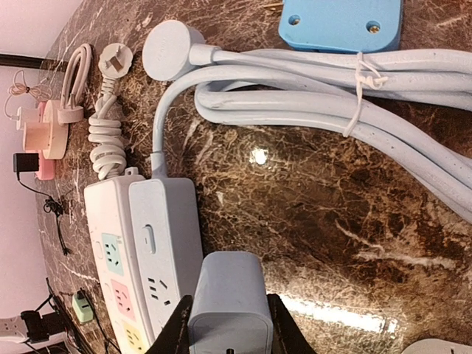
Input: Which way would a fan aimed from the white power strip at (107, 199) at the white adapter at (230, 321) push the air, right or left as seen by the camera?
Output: right
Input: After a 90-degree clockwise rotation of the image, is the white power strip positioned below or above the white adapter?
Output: above
